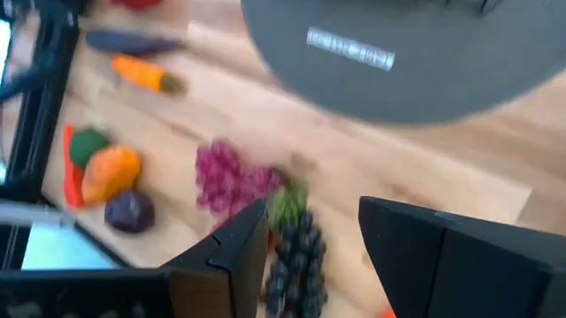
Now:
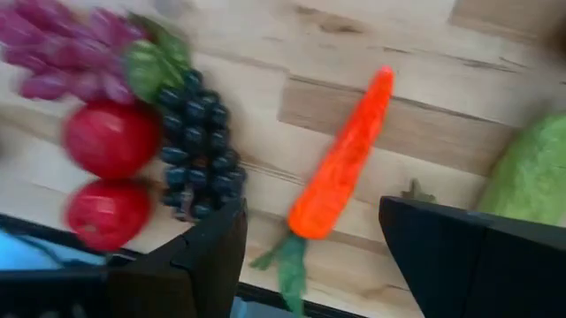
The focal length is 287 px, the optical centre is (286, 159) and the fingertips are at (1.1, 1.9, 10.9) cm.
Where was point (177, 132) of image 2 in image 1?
[287, 257]
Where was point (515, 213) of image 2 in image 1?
out of view
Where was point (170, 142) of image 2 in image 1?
[281, 264]
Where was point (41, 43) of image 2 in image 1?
[222, 179]
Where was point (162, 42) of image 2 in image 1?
[291, 188]
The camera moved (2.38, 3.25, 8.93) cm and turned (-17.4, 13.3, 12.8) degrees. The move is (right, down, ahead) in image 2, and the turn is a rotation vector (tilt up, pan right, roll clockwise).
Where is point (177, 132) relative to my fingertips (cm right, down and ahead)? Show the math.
Same point in image 1: (287, 257)
Lens distortion: small
Without the rotation = (287, 257) rotated by (17.4, -13.3, -12.8) degrees = (233, 172)
Parallax in x = 233 - 177 = 56 px
Pixels from centre = 233 - 286 = -53 px
Depth = (focal length · move right - pixels from centre · move ahead) / parallax = (287 · 2.38 - (-53) · 8.93) / 56 = (683.06 - (-473.29)) / 56 = 1156.35 / 56 = 20.6 cm
Right of the camera = (x - centre x) · depth / focal length = (177 - 286) · 20.6 / 287 = -7.8 cm
Down from the camera = (y - centre y) · depth / focal length = (132 - 159) · 20.6 / 287 = -1.9 cm
Offset = (right, down, depth) - fingertips = (-7.8, -1.9, 20.6) - (1.1, 1.9, 10.9) = (-8.9, -3.8, 9.7) cm
If I closed now, would that point be between the fingertips? no
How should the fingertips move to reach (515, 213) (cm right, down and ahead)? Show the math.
Same point in image 1: out of view, so can't triangulate
Depth by eye ≈ 20.0 cm
Right of the camera = (x - centre x) · depth / focal length = (515 - 286) · 20.0 / 287 = 16.0 cm
Down from the camera = (y - centre y) · depth / focal length = (213 - 159) · 20.0 / 287 = 3.8 cm
Offset = (right, down, depth) - fingertips = (16.0, 3.8, 20.0) - (1.1, 1.9, 10.9) = (14.9, 1.9, 9.1) cm
If I closed now, would that point be between the fingertips? no
